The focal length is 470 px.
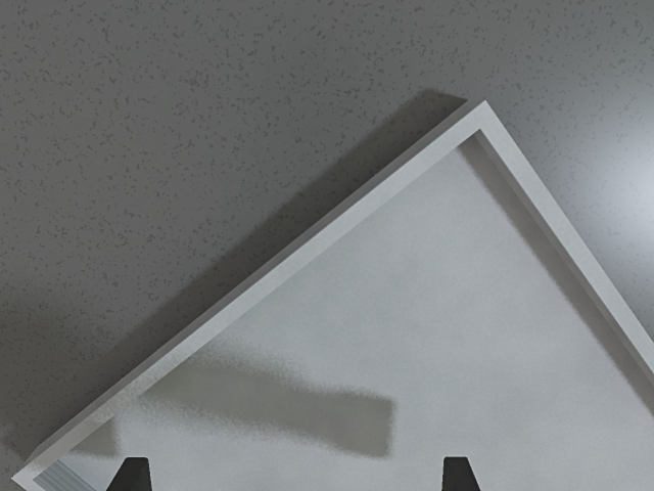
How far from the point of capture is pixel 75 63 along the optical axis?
128mm

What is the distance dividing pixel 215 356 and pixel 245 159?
0.211 feet

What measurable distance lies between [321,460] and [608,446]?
0.099m

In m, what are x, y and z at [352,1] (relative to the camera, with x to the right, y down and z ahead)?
(0.007, -0.064, 0.123)

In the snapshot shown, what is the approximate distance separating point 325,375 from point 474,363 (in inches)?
1.92

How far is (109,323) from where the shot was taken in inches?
5.98

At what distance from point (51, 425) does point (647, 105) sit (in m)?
0.214

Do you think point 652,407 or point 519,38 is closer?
point 519,38

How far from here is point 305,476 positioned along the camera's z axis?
0.545 ft

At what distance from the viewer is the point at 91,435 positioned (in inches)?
6.36

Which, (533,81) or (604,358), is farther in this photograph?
(604,358)

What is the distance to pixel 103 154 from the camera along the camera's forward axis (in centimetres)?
13.6

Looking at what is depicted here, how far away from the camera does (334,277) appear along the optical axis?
0.470 feet

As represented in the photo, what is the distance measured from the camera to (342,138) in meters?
0.134

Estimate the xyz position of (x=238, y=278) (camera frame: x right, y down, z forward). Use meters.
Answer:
(-0.028, 0.010, 0.147)

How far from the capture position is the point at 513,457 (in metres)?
0.163
